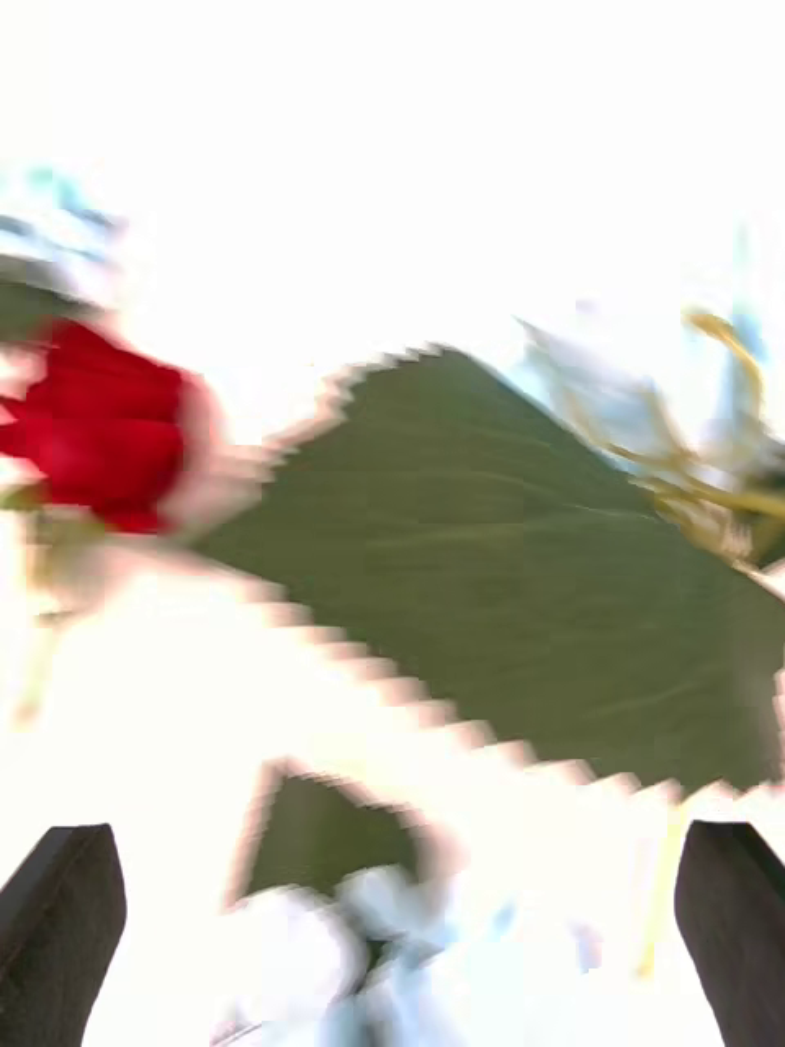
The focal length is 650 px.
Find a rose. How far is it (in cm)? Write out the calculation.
Pixel: (102, 427)
Endpoints: (67, 504), (129, 351)
Size in pixels = sqrt((129 - 67)**2 + (504 - 351)**2) = 165 px
Actual size ~ 6.7 cm
Depth = focal length * actual size / size in pixels = 650 * 6.7 / 165 = 26.4 cm
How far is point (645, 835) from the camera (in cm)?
19.8
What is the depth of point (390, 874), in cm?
24.4
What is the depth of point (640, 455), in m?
0.200
